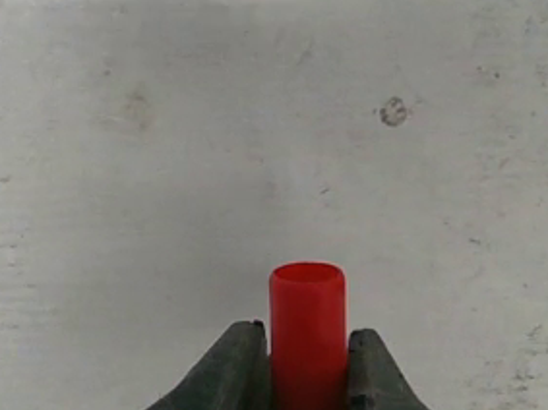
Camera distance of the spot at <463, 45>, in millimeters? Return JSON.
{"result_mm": 194}

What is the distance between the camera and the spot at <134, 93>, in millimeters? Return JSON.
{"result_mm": 186}

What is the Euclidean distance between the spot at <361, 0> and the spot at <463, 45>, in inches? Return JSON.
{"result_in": 1.0}

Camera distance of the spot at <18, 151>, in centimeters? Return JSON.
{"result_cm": 18.6}

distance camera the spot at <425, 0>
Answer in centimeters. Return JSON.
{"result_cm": 19.1}

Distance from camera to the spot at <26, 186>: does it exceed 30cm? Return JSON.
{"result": false}

